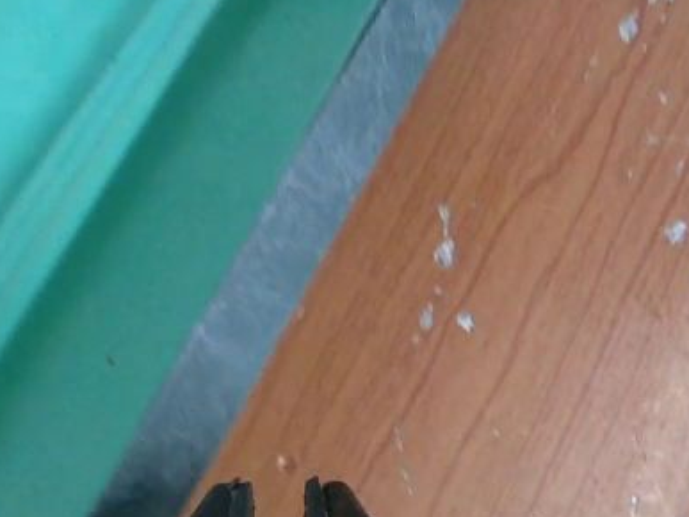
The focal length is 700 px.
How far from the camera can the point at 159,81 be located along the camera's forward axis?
15.6cm

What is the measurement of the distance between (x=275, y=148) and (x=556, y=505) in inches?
3.99

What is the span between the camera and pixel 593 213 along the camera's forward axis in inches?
7.05

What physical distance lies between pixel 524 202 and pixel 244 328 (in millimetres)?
95

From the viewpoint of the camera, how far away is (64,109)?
0.489ft

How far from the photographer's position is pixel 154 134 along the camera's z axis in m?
0.153

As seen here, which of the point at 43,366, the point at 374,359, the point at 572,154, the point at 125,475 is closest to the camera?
the point at 125,475

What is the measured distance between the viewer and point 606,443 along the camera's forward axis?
6.55 inches

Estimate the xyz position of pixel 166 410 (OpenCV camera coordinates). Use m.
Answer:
(-0.025, 0.022, 0.097)

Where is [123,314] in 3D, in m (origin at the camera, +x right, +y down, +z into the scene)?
(-0.044, 0.011, 0.136)

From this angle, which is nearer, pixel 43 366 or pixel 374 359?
pixel 43 366

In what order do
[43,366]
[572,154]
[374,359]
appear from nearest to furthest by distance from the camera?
[43,366]
[374,359]
[572,154]

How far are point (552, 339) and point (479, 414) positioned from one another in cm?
2.6

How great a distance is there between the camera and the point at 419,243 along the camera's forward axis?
169 millimetres

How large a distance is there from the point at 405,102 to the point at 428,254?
54mm

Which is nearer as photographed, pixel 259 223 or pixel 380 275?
pixel 259 223

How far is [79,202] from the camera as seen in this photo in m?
0.148

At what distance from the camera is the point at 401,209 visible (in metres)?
0.171

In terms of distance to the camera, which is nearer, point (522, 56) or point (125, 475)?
point (125, 475)

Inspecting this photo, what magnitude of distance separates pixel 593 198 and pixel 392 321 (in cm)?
6.1

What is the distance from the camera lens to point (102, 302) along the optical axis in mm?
139

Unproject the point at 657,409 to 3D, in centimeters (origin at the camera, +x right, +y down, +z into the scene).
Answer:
(7.3, 3.5, 17.1)

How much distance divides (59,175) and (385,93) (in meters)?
0.075
